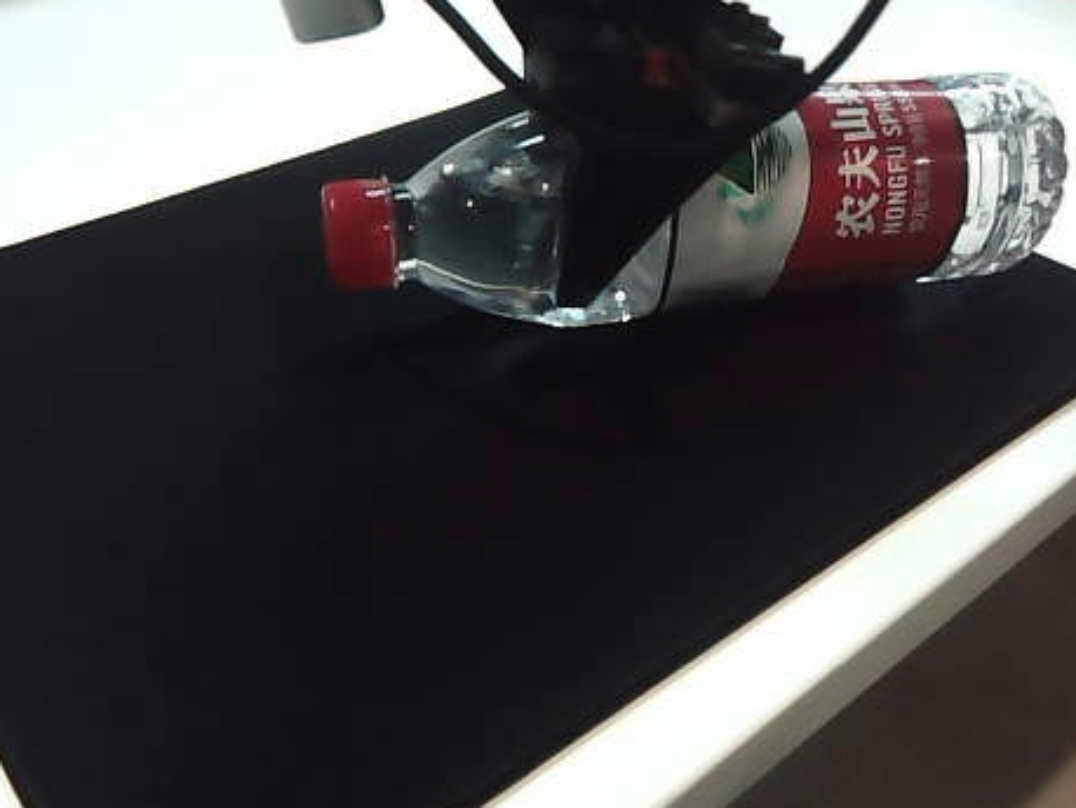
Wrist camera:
Q: Report the longest visible dimension of the red cap located at <355, 203>. Give it in meters. Reply in plain English.
A: I make the red cap located at <355, 203> about 0.030 m.
Q: What is the depth value of the red cap located at <355, 203>, in meters? Reply in plain English.
A: It's 0.305 m away.
Q: To grasp the red cap located at <355, 203>, what opening width is needed, in meters? Reply in plain English.
A: 0.020 m wide.
